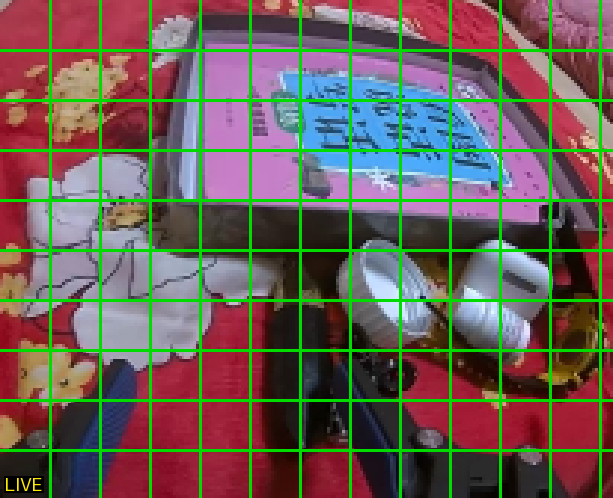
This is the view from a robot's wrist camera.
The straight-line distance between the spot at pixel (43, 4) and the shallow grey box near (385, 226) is 49 centimetres.
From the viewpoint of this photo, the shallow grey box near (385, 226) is 17 centimetres away.
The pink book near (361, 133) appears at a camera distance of 24 centimetres.
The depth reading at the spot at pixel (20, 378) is 11 centimetres.
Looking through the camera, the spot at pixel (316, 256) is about 18 centimetres away.
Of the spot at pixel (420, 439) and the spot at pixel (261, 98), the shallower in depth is the spot at pixel (420, 439).
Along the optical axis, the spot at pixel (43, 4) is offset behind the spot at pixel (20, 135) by 12 centimetres.
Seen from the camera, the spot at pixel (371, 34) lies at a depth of 30 centimetres.
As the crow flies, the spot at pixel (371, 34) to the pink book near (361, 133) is 14 centimetres.
